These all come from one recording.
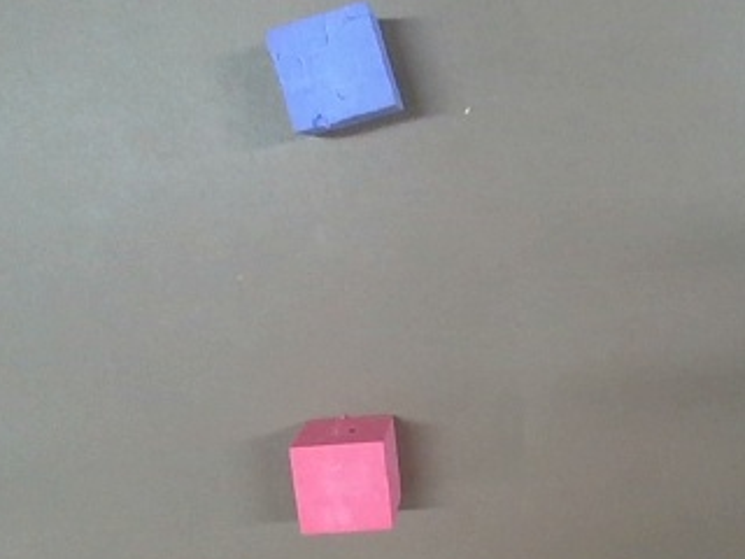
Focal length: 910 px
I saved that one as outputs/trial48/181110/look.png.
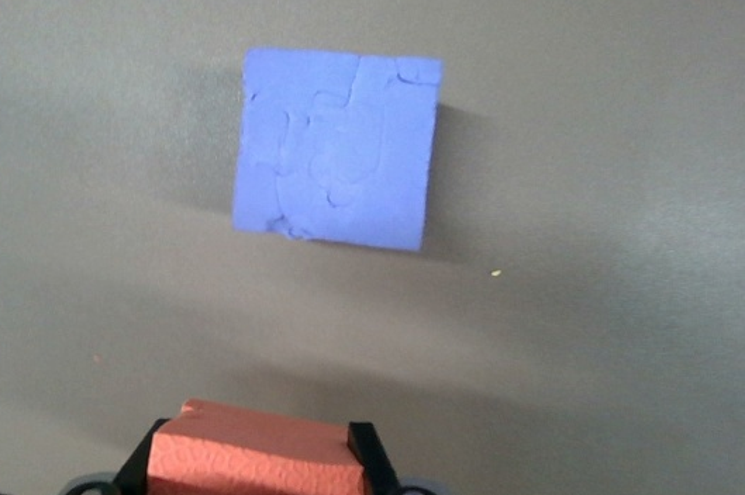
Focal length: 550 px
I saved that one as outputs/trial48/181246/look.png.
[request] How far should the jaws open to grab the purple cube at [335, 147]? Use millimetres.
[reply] The purple cube at [335, 147] measures 61 millimeters across.
